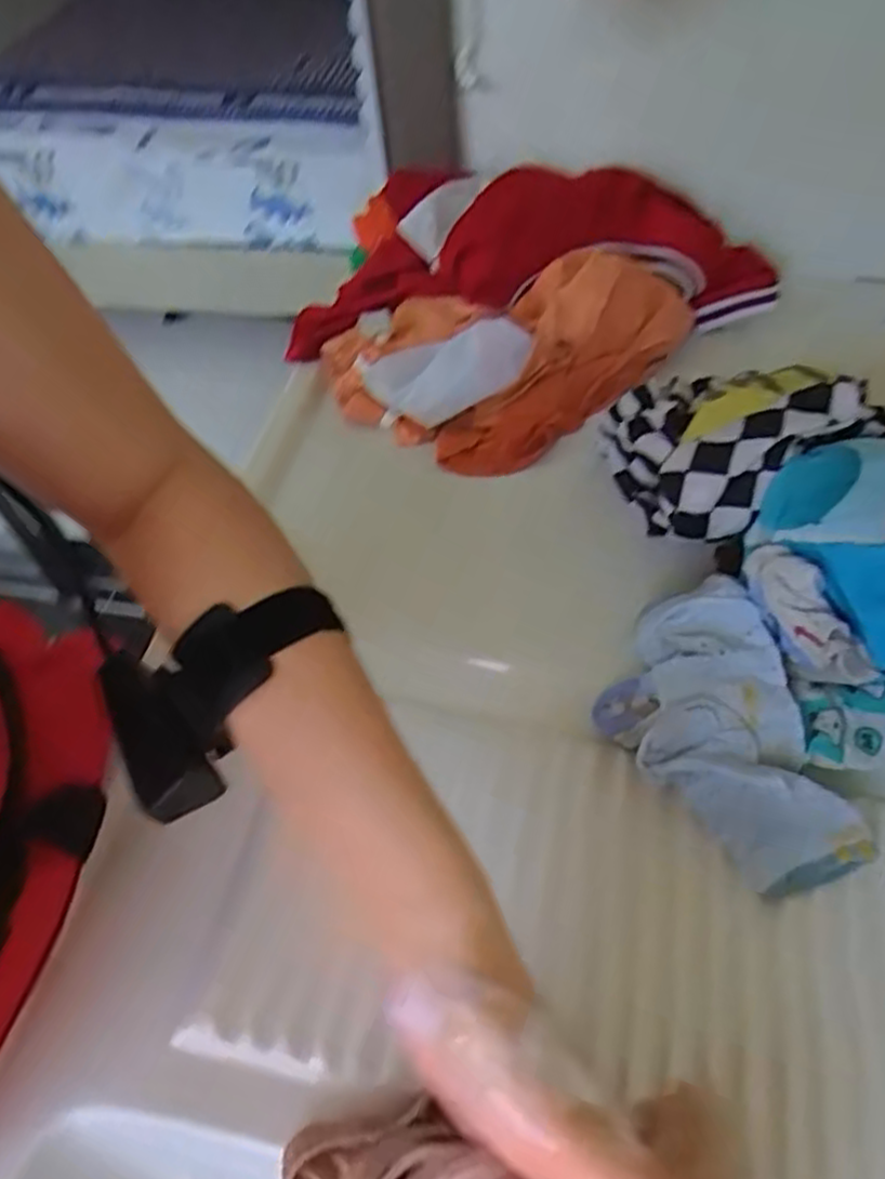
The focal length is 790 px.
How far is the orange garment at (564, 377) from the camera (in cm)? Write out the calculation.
Endpoints: (340, 412), (691, 312)
Actual size ≈ 29.8 cm
Apparent size = √((691 - 340)² + (412 - 312)²) = 365 px
Distance = focal length × actual size / apparent size = 790 × 29.8 / 365 = 64.5 cm
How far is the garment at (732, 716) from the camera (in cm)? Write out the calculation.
Endpoints: (646, 609), (791, 895)
Actual size ≈ 17.0 cm
Apparent size = √((791 - 646)² + (895 - 609)²) = 321 px
Distance = focal length × actual size / apparent size = 790 × 17.0 / 321 = 41.8 cm
